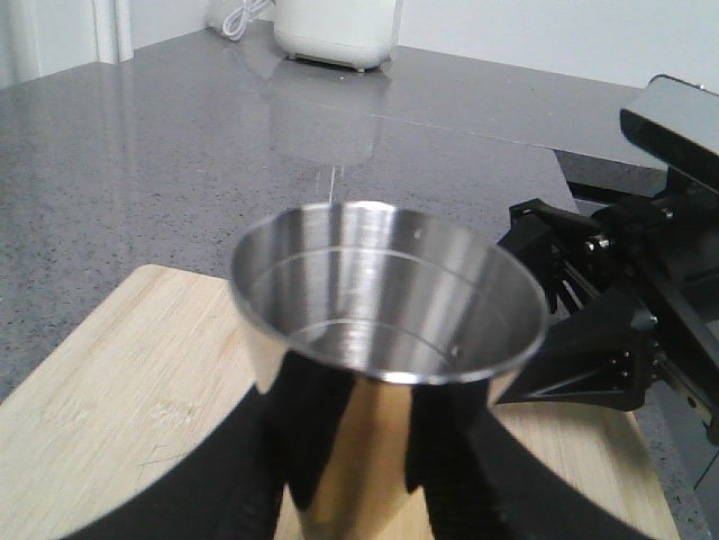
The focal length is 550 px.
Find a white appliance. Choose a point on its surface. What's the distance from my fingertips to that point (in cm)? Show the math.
Where the fingertips would meet: at (358, 405), depth ≈ 11.6 cm
White appliance: at (345, 33), depth ≈ 89.2 cm
Forward = object depth - fingertip depth = 89.2 - 11.6 = 77.6 cm
Right of the fingertips ≈ -2.3 cm
Down from the fingertips ≈ -37.6 cm
Straight-line distance = √(forward² + right² + down²) = √(77.6² + (-2.3)² + (-37.6)²) = 86.3 cm
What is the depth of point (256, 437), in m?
0.09
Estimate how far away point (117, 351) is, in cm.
26.4
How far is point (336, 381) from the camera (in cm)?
6.7
